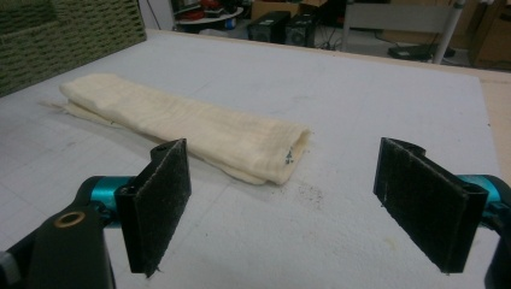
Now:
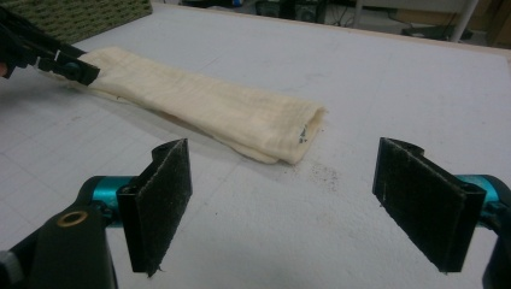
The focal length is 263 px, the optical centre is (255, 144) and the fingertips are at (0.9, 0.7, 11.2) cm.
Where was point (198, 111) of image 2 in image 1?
[189, 135]
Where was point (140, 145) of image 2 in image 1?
[134, 168]
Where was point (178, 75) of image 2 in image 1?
[171, 100]
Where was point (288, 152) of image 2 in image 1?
[275, 173]
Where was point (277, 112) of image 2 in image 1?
[265, 135]
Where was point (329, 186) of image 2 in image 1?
[315, 205]
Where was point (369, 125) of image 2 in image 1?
[352, 145]
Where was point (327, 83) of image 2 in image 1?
[312, 105]
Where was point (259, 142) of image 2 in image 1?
[248, 165]
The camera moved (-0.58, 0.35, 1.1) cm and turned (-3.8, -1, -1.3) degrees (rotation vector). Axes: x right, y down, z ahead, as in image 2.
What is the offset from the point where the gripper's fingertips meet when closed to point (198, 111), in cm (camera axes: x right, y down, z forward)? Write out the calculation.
Match in image 1: (189, 135)
Lens distortion: small
Without the rotation = (189, 135) rotated by (3.8, 1, 1.3) degrees = (194, 116)
Shift in y = 116 - 111 = 5 px, too small to triangulate
Estimated depth: about 23.5 cm
Right of the camera = (x - centre x) * depth / focal length = (198 - 255) * 23.5 / 263 = -5.1 cm
Down from the camera = (y - centre y) * depth / focal length = (111 - 144) * 23.5 / 263 = -2.9 cm
From the fingertips = (right, down, depth) - fingertips = (-5.1, -2.9, 23.5) - (0.9, 0.7, 11.2) = (-6.0, -3.6, 12.3) cm
Would the fingertips close on that exact spot? no
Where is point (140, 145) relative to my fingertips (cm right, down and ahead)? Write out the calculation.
Match in image 1: (134, 168)
Lens distortion: small
Without the rotation = (134, 168) rotated by (3.8, 1, 1.3) degrees = (140, 148)
Shift in y = 148 - 145 = 3 px, too small to triangulate
Estimated depth: about 23.4 cm
Right of the camera = (x - centre x) * depth / focal length = (140 - 255) * 23.4 / 263 = -10.2 cm
Down from the camera = (y - centre y) * depth / focal length = (145 - 144) * 23.4 / 263 = 0.1 cm
From the fingertips = (right, down, depth) - fingertips = (-10.2, 0.1, 23.4) - (0.9, 0.7, 11.2) = (-11.1, -0.6, 12.2) cm
Would the fingertips close on that exact spot? no
